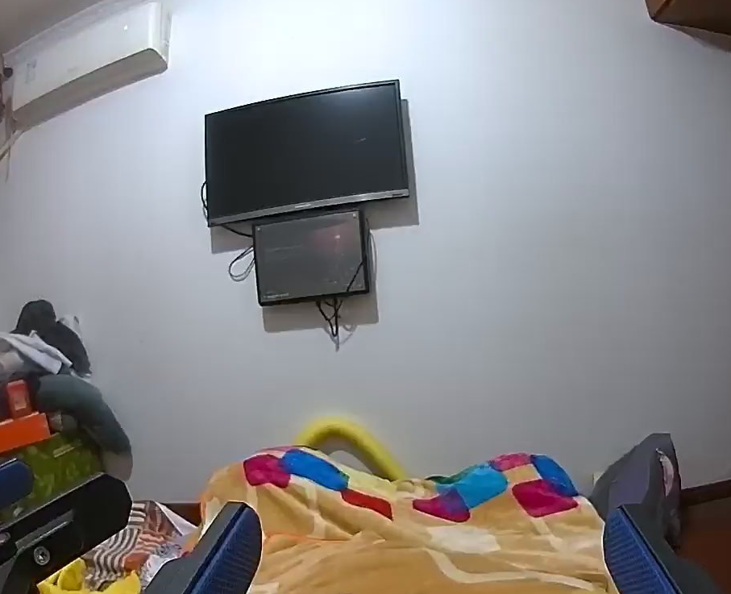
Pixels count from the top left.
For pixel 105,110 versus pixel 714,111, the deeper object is pixel 105,110.
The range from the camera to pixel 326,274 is 1.69 m.
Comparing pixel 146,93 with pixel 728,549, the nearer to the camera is pixel 728,549.
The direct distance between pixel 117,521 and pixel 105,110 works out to 2.28 m.
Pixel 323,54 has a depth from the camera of 1.78 m.
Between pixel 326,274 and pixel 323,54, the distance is 0.88 m.
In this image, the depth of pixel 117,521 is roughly 0.12 m.
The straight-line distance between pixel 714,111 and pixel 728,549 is 1.72 m.
